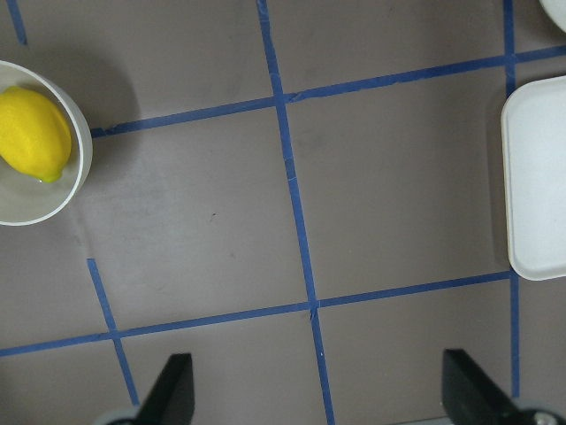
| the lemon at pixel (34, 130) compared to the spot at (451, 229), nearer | The lemon at pixel (34, 130) |
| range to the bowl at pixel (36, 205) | 16.7 in |
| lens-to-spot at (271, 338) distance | 20.0 in |
